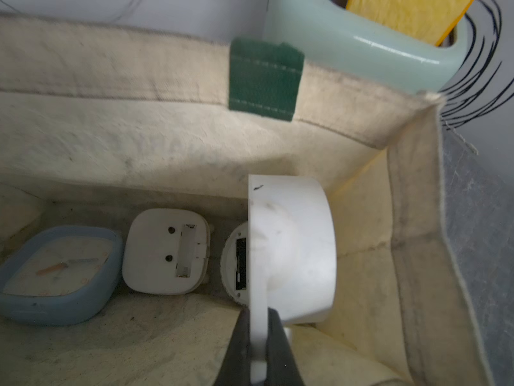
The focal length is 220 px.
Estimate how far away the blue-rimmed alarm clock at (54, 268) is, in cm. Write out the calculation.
Real size ~ 9.9 cm
Opposite edges: (50, 325), (57, 227)
Size in pixels = sqrt((57 - 50)**2 + (325 - 227)**2) = 98 px
Depth = focal length * real size / size in pixels = 220 * 9.9 / 98 = 22.2 cm
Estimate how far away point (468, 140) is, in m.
0.441
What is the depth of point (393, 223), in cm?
11.3
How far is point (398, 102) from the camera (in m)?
0.098
